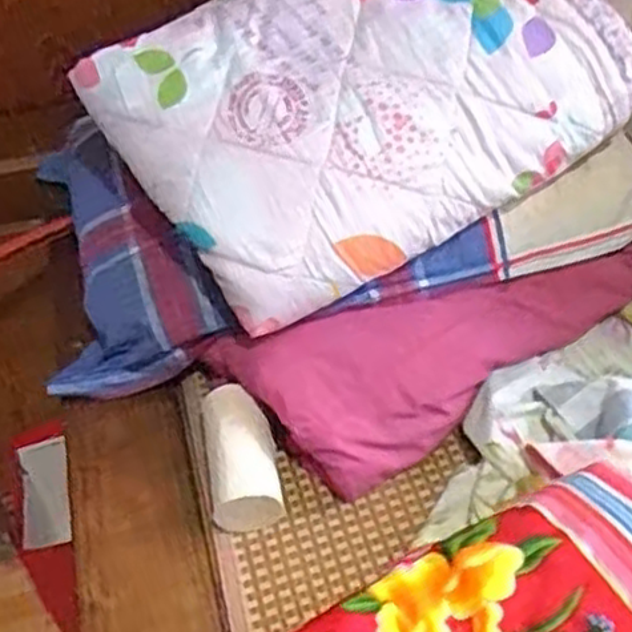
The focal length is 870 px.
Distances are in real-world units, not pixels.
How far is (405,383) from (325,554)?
0.530ft

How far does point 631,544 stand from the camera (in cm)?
55.0

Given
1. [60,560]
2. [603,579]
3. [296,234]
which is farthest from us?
[60,560]

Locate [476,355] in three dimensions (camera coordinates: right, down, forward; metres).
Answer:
(0.147, 0.036, 0.788)

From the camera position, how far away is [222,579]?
72.8 centimetres

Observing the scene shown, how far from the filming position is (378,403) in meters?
0.76

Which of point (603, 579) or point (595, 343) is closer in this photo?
point (603, 579)

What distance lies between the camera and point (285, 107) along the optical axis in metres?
0.77

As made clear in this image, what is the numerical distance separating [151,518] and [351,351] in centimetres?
22.4

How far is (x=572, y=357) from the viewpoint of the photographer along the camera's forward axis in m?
0.83

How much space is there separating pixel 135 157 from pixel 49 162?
314 millimetres

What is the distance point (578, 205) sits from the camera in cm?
84.1

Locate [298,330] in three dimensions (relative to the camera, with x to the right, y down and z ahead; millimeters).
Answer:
(-15, 13, 786)

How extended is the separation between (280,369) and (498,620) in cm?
30.8

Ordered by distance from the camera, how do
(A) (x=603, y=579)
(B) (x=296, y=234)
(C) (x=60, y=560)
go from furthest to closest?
(C) (x=60, y=560) → (B) (x=296, y=234) → (A) (x=603, y=579)

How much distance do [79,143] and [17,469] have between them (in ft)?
1.98

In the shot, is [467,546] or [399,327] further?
[399,327]

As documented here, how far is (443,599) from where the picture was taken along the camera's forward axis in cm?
56.0

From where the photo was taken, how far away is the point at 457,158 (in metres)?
0.76

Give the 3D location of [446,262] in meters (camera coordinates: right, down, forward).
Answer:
(0.124, -0.051, 0.820)

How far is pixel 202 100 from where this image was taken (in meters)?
0.77

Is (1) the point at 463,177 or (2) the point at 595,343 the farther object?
(2) the point at 595,343

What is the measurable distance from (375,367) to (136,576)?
263 millimetres
